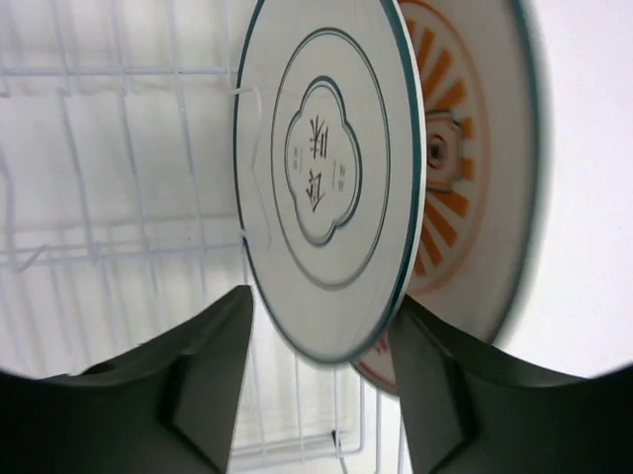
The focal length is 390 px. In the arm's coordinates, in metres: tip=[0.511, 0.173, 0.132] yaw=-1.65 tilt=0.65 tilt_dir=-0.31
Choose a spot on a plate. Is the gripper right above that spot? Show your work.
Plate: at (330, 187)
Going straight down, the gripper lands at: (303, 271)
Gap right in the image: about 0.010 m
Gap up in the image: about 0.040 m
Image right, in the arm's axes = (cos(yaw), sin(yaw)) = (cos(-1.65), sin(-1.65)) = (-0.079, -0.997)
Image up, in the arm's axes = (-sin(yaw), cos(yaw)) = (0.997, -0.079)
Move = gap right * image right + gap up * image up = 0.010 * (-0.079, -0.997) + 0.040 * (0.997, -0.079) = (0.039, -0.013) m
Goal = tip + move = (0.511, 0.173) + (0.039, -0.013) = (0.550, 0.160) m
Length of the move = sqrt(0.039^2 + (-0.013)^2) = 0.041 m
Lined up (within 0.02 m)? 0.041 >= 0.02, so no
